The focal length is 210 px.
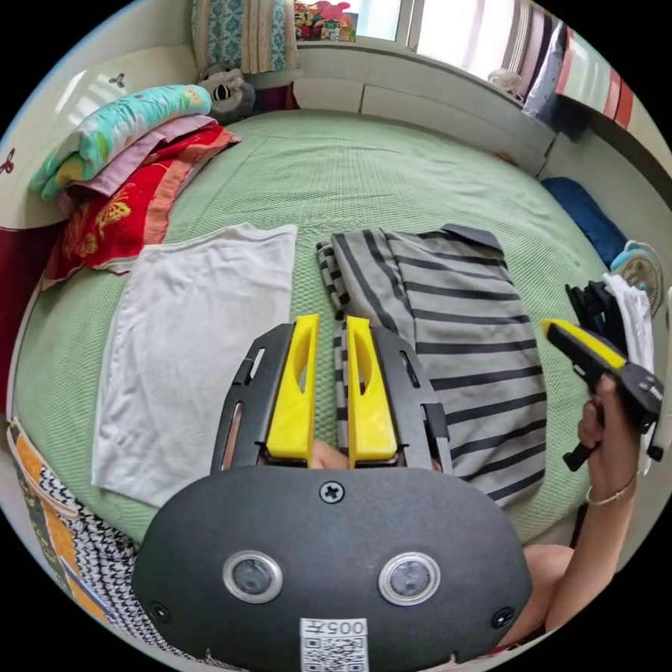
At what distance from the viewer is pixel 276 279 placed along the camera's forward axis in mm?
273

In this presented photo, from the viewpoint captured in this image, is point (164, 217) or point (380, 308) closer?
point (380, 308)

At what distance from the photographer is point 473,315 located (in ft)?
0.854

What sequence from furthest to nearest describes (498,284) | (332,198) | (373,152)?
(373,152) > (332,198) > (498,284)

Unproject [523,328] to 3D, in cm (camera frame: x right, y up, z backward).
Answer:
(29.1, 1.1, -25.5)

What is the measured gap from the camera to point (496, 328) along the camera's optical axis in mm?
255

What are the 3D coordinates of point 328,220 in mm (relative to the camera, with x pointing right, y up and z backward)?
(-13, 204, -343)

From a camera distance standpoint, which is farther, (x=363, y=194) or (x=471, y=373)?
(x=363, y=194)

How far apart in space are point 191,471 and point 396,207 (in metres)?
0.546

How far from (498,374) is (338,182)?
0.486m

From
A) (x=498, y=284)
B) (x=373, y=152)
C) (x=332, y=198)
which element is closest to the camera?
(x=498, y=284)

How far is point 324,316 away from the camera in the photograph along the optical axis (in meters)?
0.265

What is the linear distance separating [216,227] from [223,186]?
0.184 m

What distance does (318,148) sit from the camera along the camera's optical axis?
1.674 feet

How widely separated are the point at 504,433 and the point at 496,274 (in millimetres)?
254

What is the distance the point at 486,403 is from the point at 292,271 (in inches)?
12.30

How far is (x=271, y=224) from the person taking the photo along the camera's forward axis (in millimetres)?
339

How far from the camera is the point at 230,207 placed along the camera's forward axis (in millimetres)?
369

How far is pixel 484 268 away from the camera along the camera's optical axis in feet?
0.976

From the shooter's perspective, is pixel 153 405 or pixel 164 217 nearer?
pixel 153 405

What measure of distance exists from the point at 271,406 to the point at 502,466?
12.32 inches

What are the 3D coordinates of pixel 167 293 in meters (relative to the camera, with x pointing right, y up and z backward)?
(-0.260, 0.064, -0.265)

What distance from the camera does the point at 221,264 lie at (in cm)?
29.0
